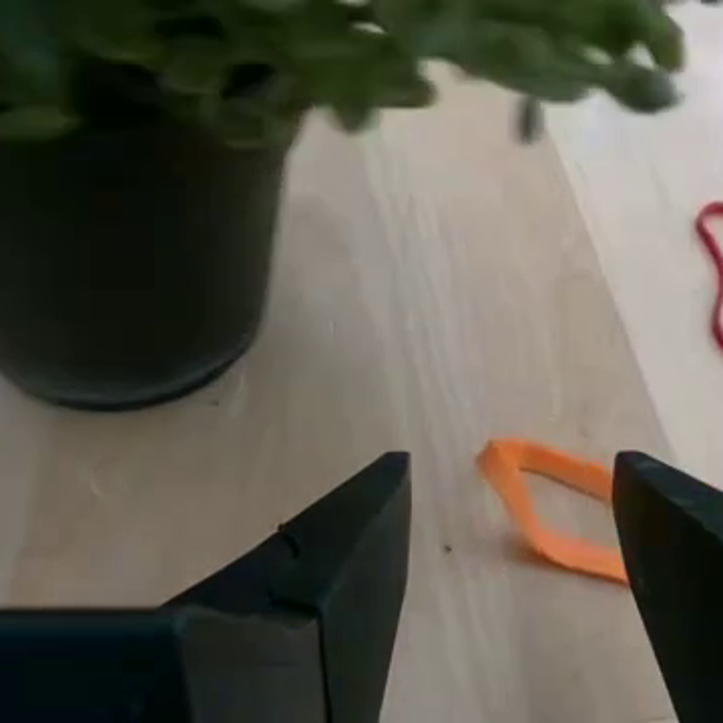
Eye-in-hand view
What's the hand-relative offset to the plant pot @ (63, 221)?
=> 6.5 cm left, 4.2 cm up, 0.2 cm back.
